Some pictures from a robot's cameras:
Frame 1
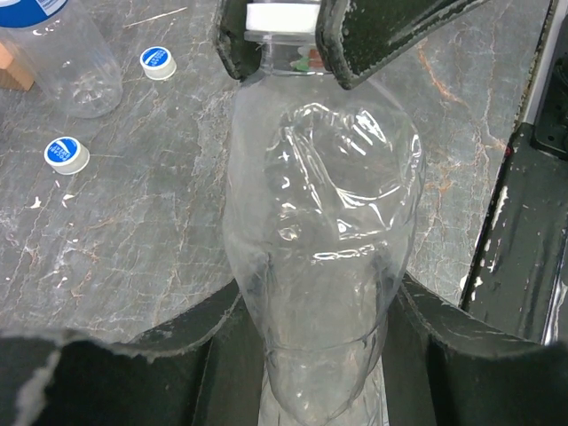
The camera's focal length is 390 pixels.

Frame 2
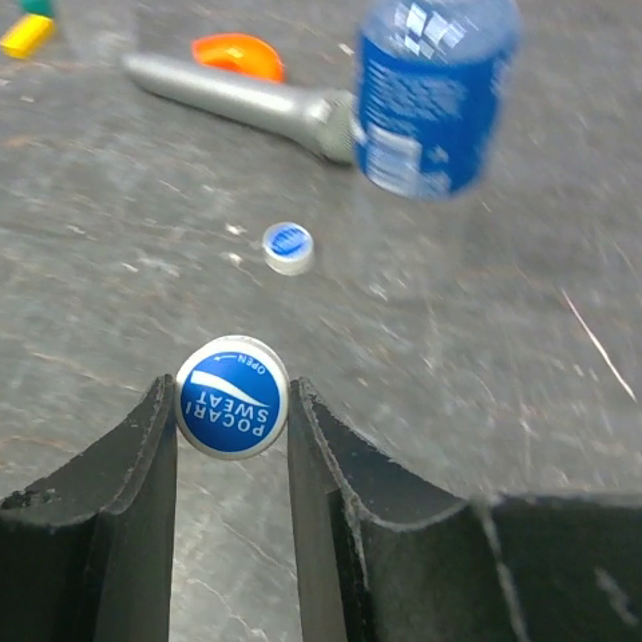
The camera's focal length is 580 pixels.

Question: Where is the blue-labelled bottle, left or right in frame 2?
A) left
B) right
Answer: B

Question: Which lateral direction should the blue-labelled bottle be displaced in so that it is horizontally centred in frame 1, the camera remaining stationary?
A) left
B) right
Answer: B

